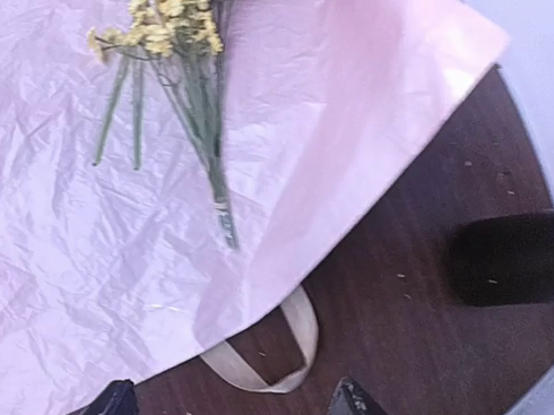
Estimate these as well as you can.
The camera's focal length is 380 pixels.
### To slide the vase away from the centre of the photo, which side of it should you push on, left or right?
Left

### Splitting the image down the middle, would the right piece hold less or more of the vase than the left piece?
More

